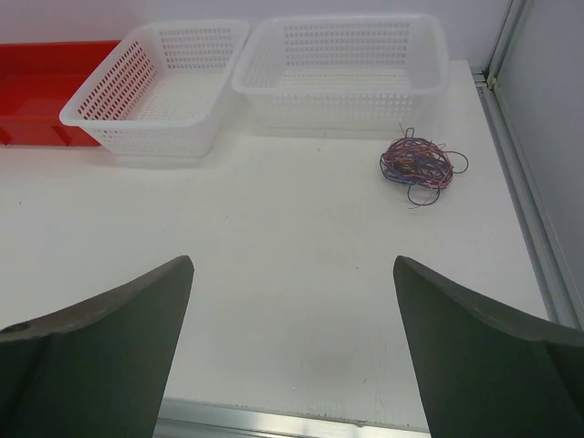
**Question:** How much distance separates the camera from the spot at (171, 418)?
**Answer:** ~15.4 in

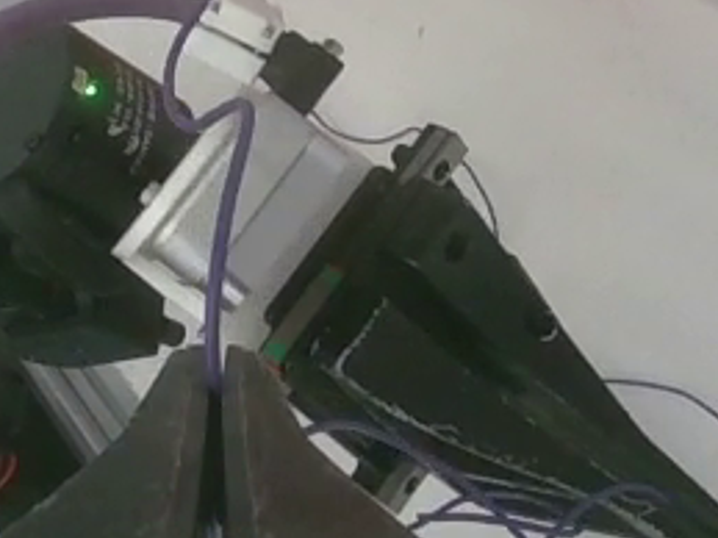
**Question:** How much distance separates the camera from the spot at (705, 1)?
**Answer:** ~22.6 in

